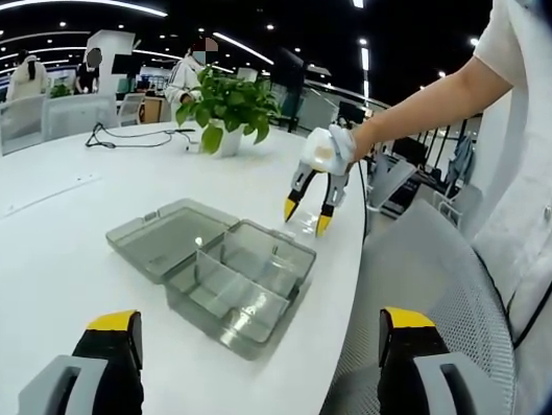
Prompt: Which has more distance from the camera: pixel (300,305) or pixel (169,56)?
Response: pixel (169,56)

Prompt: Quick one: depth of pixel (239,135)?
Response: 0.73 m

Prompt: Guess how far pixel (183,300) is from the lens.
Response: 0.17 m

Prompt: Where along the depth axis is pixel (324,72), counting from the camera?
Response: 4.80 m

